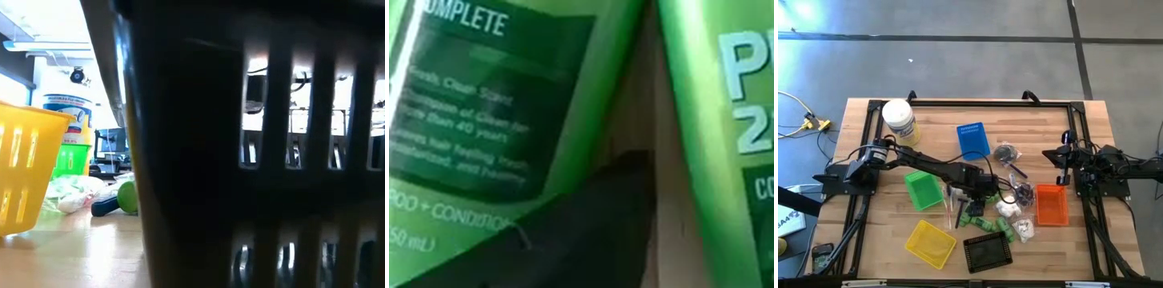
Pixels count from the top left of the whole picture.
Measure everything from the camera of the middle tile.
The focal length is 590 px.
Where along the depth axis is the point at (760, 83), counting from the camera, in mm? 76 millimeters
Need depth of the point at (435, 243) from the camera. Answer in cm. 8.8 centimeters
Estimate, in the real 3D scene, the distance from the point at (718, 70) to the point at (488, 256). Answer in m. 0.036 meters
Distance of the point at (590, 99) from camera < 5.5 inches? Yep
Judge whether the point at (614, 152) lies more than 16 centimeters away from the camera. Nope
